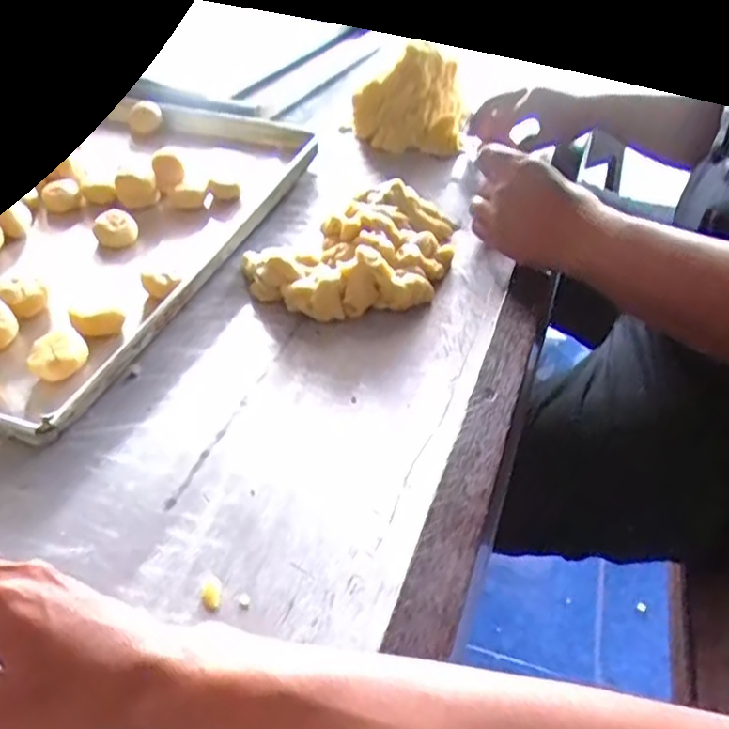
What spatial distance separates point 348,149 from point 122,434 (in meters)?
0.515

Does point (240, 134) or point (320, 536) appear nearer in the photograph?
point (320, 536)

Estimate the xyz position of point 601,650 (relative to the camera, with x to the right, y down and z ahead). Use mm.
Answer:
(373, 449, 1050)

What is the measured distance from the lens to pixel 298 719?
0.898 feet

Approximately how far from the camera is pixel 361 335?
0.539 metres

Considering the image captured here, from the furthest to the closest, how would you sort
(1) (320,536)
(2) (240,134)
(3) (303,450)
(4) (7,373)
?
1. (2) (240,134)
2. (4) (7,373)
3. (3) (303,450)
4. (1) (320,536)

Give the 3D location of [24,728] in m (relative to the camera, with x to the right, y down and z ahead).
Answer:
(-0.142, 0.152, 0.279)

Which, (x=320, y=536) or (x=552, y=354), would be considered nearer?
(x=320, y=536)

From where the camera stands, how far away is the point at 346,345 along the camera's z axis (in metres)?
0.529

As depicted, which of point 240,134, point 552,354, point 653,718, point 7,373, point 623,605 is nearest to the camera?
point 653,718

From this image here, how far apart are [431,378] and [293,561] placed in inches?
7.12

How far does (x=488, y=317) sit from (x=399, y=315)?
0.241 ft

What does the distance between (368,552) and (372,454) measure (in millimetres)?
77

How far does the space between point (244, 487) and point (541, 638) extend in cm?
80.5

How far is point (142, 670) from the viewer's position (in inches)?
11.26

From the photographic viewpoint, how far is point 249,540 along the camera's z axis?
1.295 ft

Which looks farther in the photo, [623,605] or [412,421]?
[623,605]

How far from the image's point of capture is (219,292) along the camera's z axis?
1.925 ft

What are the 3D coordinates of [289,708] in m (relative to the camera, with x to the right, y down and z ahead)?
(-0.031, 0.142, 0.275)

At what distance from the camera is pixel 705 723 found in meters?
0.250

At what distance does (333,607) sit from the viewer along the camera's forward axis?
14.31 inches

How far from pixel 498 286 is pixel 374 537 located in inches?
10.91

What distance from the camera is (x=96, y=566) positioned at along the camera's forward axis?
0.379m
